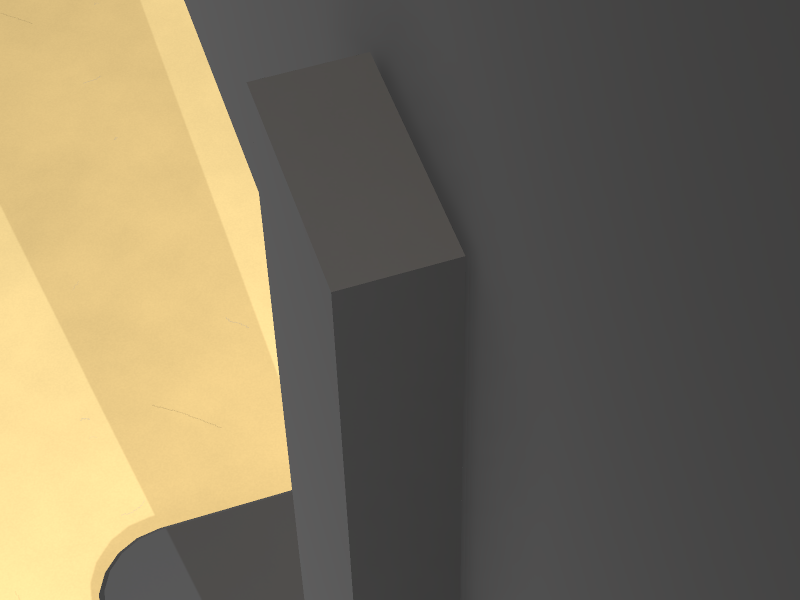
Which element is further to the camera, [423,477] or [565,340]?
[423,477]

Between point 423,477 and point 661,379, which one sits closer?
point 661,379

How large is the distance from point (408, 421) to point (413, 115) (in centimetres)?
6.0

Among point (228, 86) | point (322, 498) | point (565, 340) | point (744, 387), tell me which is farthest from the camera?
point (228, 86)

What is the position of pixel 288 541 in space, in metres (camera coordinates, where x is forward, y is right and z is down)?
(0.617, -0.036, 0.078)

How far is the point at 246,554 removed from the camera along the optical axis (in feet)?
2.01

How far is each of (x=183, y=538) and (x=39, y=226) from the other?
0.518ft

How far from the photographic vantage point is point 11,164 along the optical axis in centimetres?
73.6

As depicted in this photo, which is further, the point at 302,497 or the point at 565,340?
the point at 302,497

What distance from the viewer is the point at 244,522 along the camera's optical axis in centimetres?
62.2

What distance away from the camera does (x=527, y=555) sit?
0.36 m

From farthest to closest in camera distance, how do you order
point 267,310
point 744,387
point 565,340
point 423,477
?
point 267,310, point 423,477, point 565,340, point 744,387

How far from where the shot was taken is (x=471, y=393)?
14.62 inches

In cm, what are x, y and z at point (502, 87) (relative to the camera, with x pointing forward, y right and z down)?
(29.2, 1.6, -3.3)

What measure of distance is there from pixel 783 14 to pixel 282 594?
442mm

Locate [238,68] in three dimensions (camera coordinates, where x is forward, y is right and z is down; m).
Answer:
(0.566, -0.048, -0.069)

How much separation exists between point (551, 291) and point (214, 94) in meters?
0.48

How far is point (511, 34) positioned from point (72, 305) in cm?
43.6

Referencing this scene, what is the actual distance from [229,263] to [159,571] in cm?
13.7

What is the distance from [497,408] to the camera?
1.158 ft

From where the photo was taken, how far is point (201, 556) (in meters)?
0.61

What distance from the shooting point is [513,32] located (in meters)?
0.28

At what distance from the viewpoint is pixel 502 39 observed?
11.21 inches
